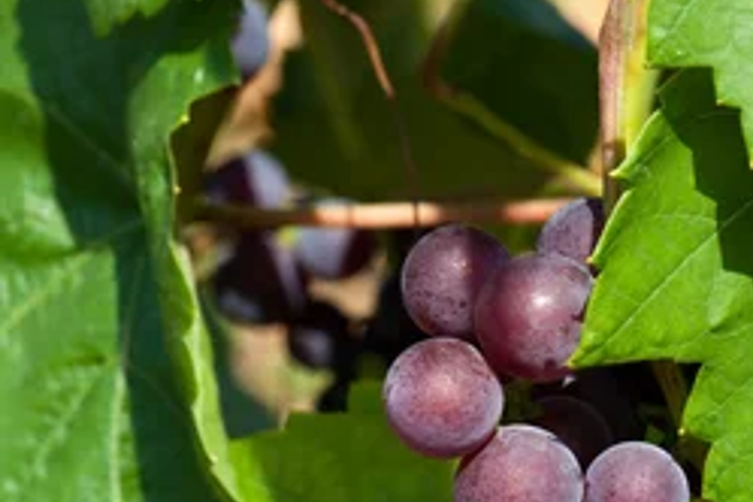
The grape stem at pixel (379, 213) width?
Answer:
3 mm
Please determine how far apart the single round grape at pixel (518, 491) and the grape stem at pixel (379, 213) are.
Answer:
103 mm
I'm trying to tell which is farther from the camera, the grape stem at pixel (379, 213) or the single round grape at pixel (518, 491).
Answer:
the grape stem
